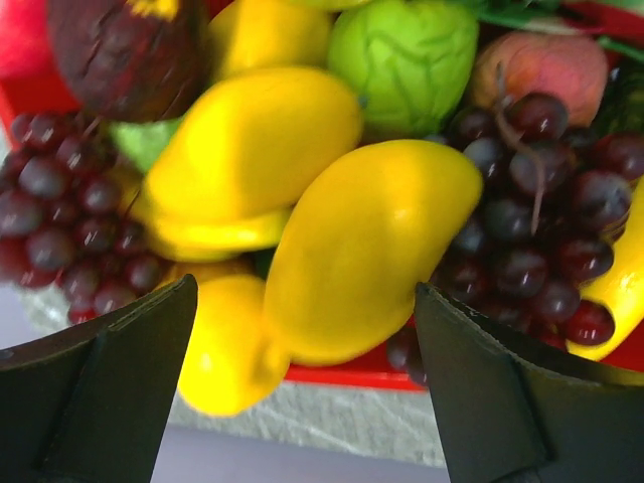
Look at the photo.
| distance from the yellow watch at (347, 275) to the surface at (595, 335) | Not in frame |
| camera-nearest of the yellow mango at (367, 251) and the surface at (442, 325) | The surface at (442, 325) |
